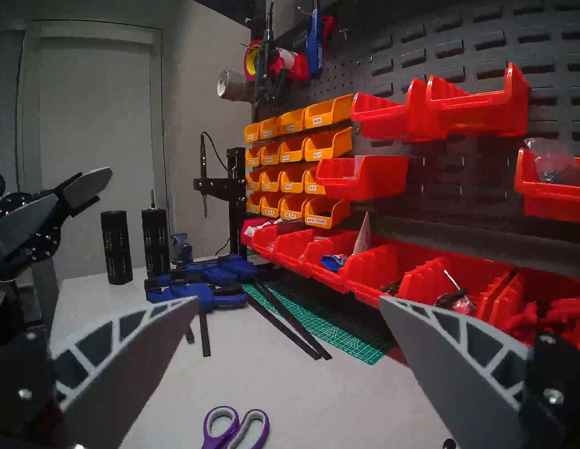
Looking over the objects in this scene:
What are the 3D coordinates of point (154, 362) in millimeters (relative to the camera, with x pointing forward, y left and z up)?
(78, 42, -43)

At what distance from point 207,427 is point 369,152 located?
573 millimetres

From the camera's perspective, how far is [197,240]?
1.972 meters

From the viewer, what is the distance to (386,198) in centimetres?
57.8

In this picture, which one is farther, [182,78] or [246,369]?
[182,78]

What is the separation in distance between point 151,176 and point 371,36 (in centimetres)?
210.7

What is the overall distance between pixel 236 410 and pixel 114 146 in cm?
226.9

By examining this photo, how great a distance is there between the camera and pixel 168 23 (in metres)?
2.062

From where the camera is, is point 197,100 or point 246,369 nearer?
point 246,369

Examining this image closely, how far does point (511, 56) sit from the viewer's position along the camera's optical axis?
0.350m

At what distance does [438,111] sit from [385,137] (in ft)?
0.364

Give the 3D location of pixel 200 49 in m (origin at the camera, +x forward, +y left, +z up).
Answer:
(1.564, 0.550, 1.080)

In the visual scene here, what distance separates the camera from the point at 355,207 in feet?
2.111

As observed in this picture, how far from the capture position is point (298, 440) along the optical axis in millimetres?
275

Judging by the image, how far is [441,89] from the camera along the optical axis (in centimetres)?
33.3

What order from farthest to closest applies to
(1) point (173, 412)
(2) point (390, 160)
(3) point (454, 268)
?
(2) point (390, 160), (3) point (454, 268), (1) point (173, 412)

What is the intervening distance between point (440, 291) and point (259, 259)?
591 millimetres

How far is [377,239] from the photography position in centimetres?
56.4

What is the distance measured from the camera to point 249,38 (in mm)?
1144

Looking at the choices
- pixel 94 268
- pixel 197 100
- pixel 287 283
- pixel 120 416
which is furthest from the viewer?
pixel 94 268

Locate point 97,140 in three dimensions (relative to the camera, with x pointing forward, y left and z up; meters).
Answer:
(1.899, 1.462, 0.638)

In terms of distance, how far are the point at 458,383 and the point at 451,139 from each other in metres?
0.498
